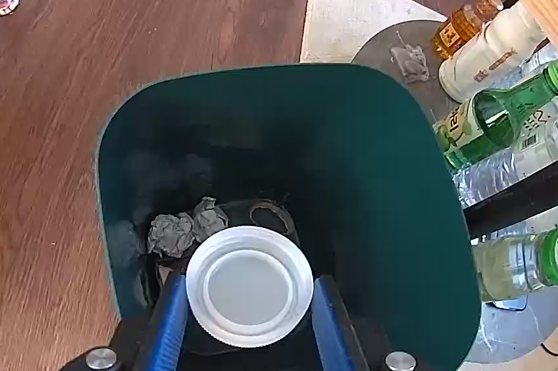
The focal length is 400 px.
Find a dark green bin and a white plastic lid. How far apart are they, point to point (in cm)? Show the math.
Dark green bin: pixel (390, 169), depth ≈ 30.3 cm
White plastic lid: pixel (250, 286), depth ≈ 12.5 cm
Difference across the image ≈ 11.9 cm
Depth difference = 30.3 − 12.5 = 17.8 cm
Straight-line distance = √(difference across the image² + depth difference²) = √(11.9² + 17.8²) = 21.4 cm
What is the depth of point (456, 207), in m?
0.24
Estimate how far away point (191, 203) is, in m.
0.46
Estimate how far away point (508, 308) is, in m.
0.40
